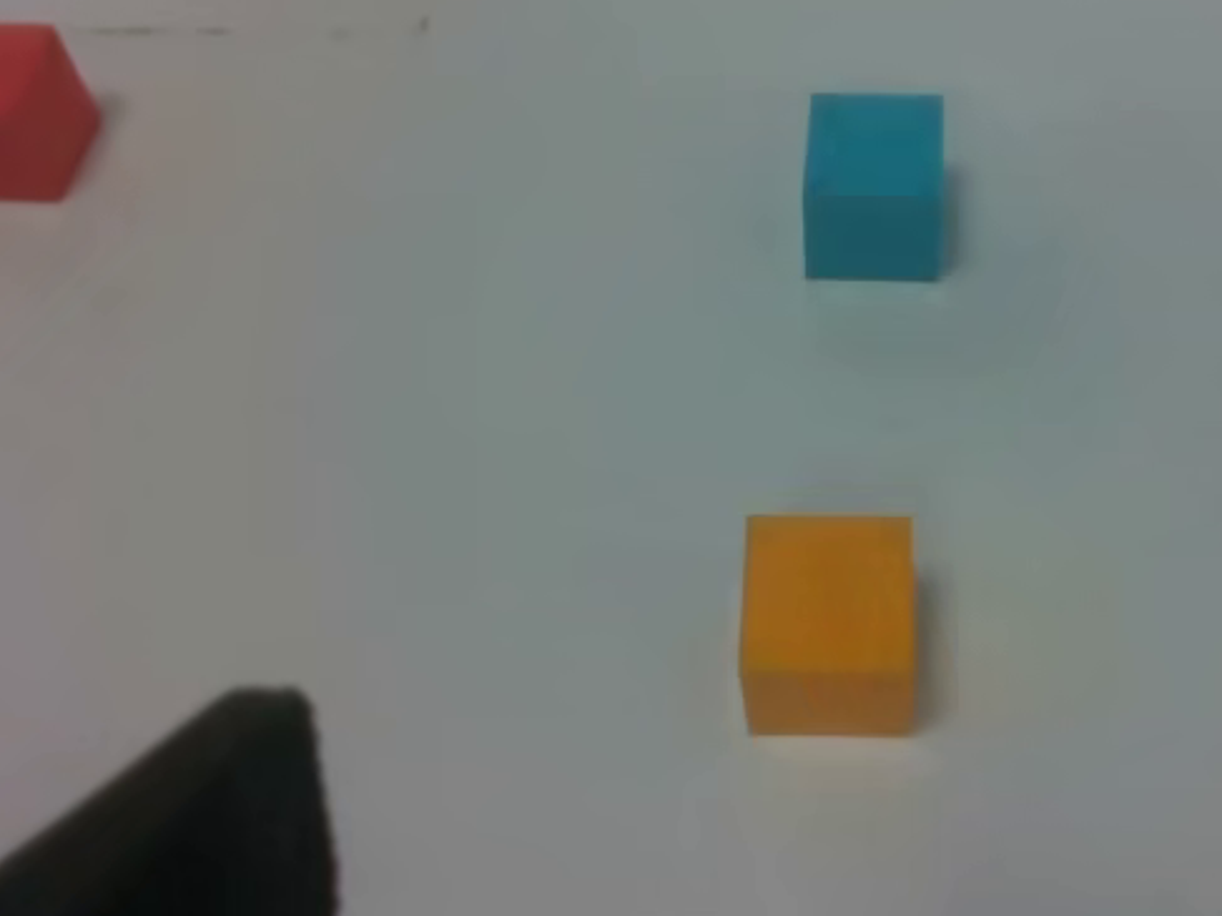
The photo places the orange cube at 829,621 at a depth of 13 in.
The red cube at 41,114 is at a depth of 16 in.
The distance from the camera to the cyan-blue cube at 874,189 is 15 in.
